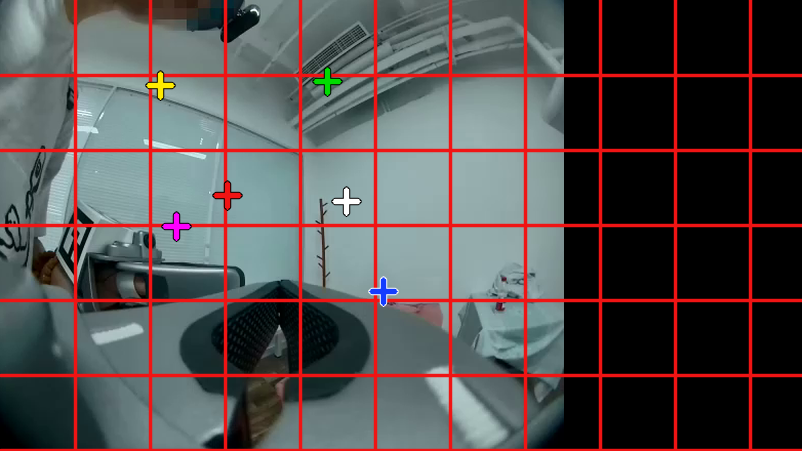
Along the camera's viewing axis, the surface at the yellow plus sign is 0.9 meters out.
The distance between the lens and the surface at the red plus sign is 1.3 meters.
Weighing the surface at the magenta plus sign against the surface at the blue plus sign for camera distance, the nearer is the surface at the magenta plus sign.
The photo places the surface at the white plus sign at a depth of 1.7 meters.
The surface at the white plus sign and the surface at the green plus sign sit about 1.4 meters from each other.
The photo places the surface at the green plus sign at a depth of 1.2 meters.
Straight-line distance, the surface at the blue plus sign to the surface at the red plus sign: 1.8 meters.
